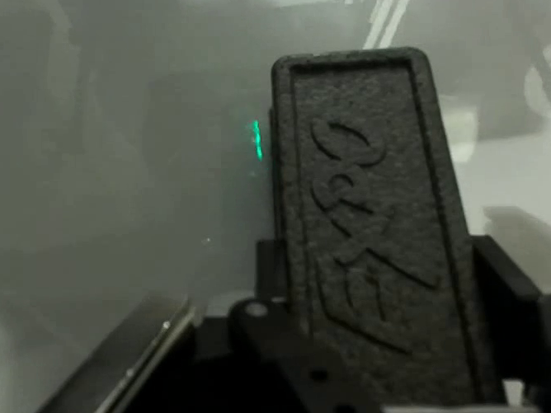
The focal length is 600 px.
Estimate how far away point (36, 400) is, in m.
0.180
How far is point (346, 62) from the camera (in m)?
0.190
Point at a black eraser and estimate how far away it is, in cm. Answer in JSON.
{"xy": [368, 190], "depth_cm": 16.8}
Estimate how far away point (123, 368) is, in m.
0.101
